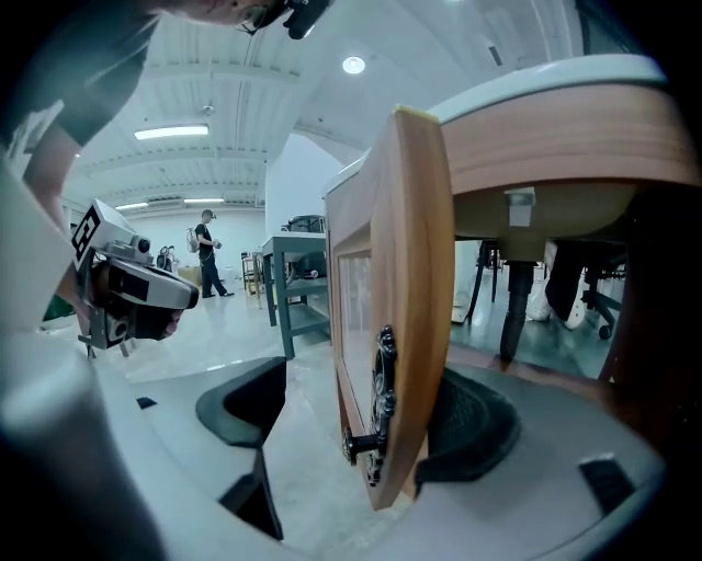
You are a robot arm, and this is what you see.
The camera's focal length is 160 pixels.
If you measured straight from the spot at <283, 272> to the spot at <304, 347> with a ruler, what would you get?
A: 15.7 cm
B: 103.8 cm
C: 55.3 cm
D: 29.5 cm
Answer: C
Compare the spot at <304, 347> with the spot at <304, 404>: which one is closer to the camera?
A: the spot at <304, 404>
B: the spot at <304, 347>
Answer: A
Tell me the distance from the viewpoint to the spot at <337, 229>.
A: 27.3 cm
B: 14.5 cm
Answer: A
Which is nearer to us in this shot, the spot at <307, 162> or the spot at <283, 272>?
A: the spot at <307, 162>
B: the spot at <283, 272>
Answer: B
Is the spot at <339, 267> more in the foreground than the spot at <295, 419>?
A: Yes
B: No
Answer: A
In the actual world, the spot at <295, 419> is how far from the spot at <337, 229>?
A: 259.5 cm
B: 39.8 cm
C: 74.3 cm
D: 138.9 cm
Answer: C
